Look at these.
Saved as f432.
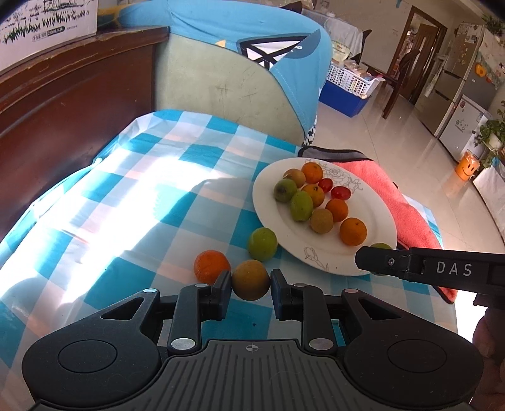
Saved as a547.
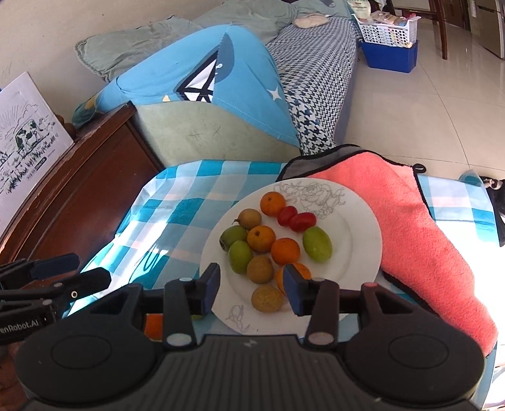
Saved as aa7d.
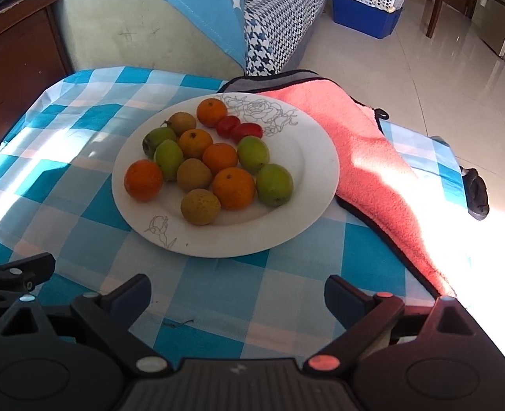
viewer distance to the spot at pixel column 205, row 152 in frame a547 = 17.7 inches.
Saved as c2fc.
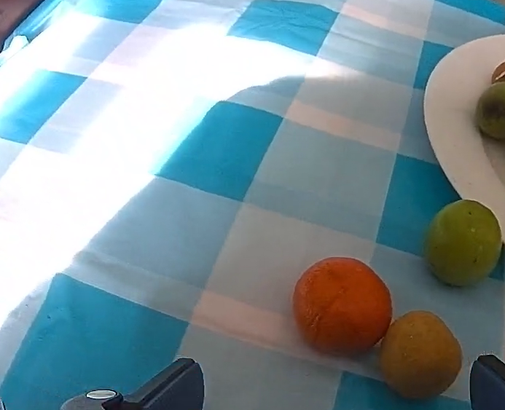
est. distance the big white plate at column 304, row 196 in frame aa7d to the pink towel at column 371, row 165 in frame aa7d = 2.7 inches.
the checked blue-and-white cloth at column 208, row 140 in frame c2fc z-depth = 9.7 inches.
